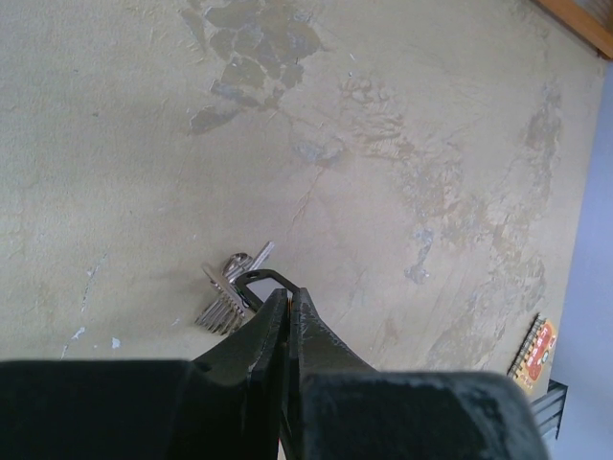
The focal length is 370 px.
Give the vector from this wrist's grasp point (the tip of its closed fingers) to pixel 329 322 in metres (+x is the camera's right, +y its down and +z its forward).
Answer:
(0.024, 0.053, 0.176)

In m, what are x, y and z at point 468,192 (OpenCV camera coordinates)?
(0.169, -0.044, 0.398)

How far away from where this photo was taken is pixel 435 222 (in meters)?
0.38

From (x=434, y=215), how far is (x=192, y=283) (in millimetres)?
243

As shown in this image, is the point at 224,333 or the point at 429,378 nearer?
the point at 429,378

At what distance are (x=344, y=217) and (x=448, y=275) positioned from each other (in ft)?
0.54

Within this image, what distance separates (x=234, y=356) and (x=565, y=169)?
0.57 m

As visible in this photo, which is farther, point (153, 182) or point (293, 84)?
point (293, 84)

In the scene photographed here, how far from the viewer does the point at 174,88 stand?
223mm

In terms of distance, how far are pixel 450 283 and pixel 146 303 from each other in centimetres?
31.2

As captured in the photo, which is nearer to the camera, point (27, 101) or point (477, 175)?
point (27, 101)

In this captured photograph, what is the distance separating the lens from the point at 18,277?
0.20m

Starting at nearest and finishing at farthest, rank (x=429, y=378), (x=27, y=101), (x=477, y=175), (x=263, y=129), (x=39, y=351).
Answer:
(x=429, y=378) < (x=27, y=101) < (x=39, y=351) < (x=263, y=129) < (x=477, y=175)

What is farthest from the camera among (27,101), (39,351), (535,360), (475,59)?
(535,360)

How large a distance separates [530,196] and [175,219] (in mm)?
433

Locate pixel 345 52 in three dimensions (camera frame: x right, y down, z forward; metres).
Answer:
(0.026, -0.138, 0.284)

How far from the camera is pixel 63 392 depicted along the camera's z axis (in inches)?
1.24

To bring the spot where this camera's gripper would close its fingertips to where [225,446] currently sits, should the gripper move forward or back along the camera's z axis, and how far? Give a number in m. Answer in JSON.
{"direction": "back", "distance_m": 0.103}

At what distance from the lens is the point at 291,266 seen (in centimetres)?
29.2

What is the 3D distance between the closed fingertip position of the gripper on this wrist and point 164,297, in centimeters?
13.0

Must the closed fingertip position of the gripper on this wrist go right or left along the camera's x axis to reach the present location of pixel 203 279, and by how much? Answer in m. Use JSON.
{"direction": "left", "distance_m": 0.066}

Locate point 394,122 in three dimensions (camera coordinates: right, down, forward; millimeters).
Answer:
(72, -96, 323)

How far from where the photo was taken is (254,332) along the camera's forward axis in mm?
98

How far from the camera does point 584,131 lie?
1.697ft

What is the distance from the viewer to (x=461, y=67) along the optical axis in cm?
35.7

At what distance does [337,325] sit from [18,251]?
0.770 ft

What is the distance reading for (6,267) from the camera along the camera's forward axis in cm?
19.5
